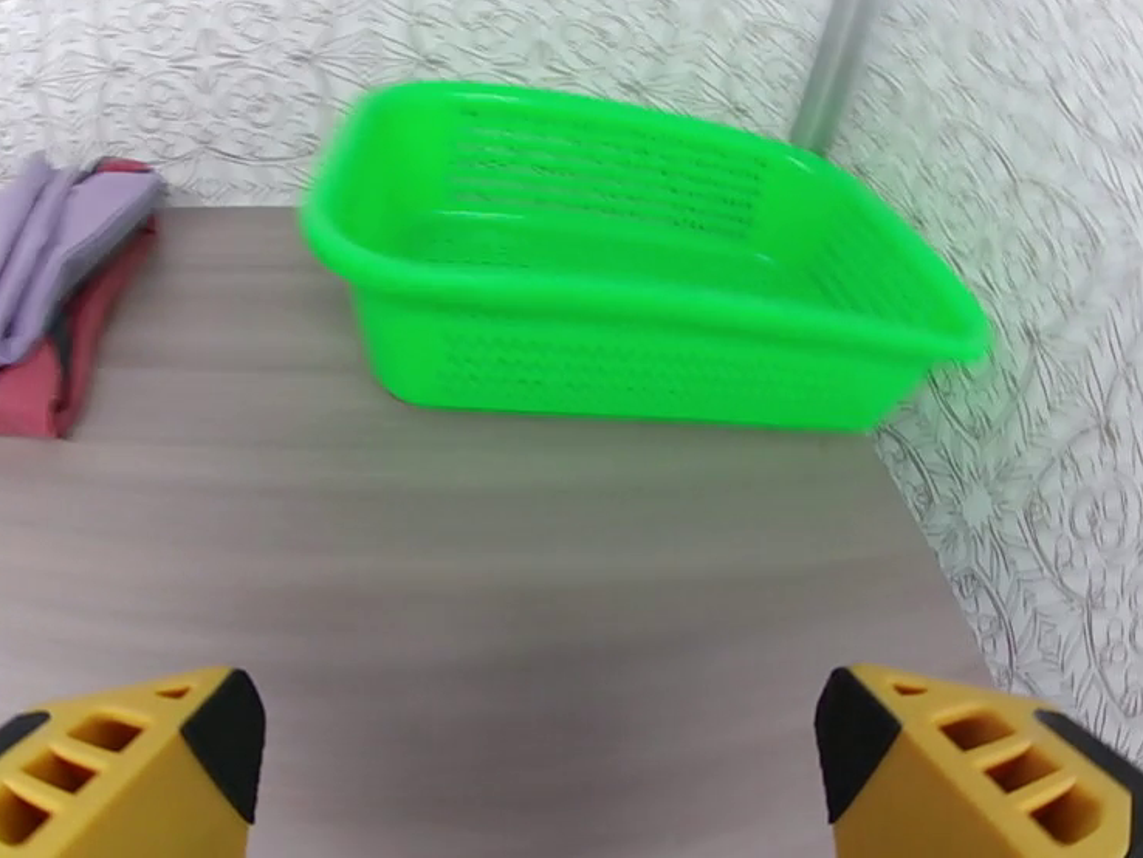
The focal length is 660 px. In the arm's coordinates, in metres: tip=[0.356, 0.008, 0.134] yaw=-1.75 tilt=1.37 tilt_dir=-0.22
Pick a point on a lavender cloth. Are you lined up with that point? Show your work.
Lavender cloth: pixel (16, 248)
Going straight down, the gripper lands at: (501, 850)
Gap right in the picture ≈ -0.288 m
Gap up in the picture ≈ 0.205 m
Picture right, in the arm's axes = (cos(yaw), sin(yaw)) = (cos(-1.75), sin(-1.75)) = (-0.178, -0.984)
Picture up, in the arm's axes = (-sin(yaw), cos(yaw)) = (0.984, -0.178)
Move = gap right × picture right + gap up × picture up = -0.288 × (-0.178, -0.984) + 0.205 × (0.984, -0.178) = (0.253, 0.247) m
New position = tip + move = (0.356, 0.008) + (0.253, 0.247) = (0.609, 0.255) m
Distance to move = √(0.253² + 0.247²) = 0.354 m
Lined up (within 0.02 m)? 0.354 ≥ 0.02, so no
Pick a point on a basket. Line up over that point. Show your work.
Basket: pixel (545, 251)
Going straight down, the gripper lands at: (501, 850)
Gap right in the picture ≈ 0.011 m
Gap up in the picture ≈ 0.361 m
Picture right, in the arm's axes = (cos(yaw), sin(yaw)) = (cos(-1.75), sin(-1.75)) = (-0.178, -0.984)
Picture up, in the arm's axes = (-sin(yaw), cos(yaw)) = (0.984, -0.178)
Move = gap right × picture right + gap up × picture up = 0.011 × (-0.178, -0.984) + 0.361 × (0.984, -0.178) = (0.353, -0.075) m
New position = tip + move = (0.356, 0.008) + (0.353, -0.075) = (0.709, -0.067) m
Distance to move = √(0.353² + (-0.075)²) = 0.361 m
Lined up already (within 0.02 m)? 0.361 ≥ 0.02, so no
